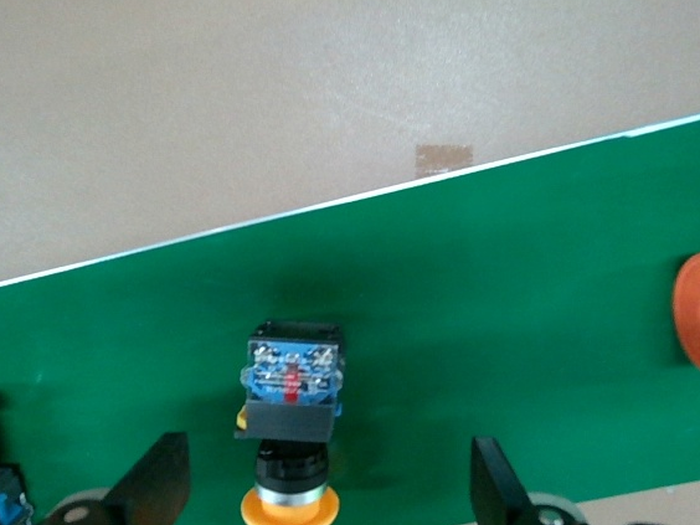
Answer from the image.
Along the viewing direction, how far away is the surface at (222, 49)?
Approximately 24.6 cm.

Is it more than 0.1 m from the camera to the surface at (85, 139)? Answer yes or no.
yes

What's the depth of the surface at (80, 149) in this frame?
It's about 26.0 cm away.

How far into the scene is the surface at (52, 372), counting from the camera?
Maybe 20.6 cm.

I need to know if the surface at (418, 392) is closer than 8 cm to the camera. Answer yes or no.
no

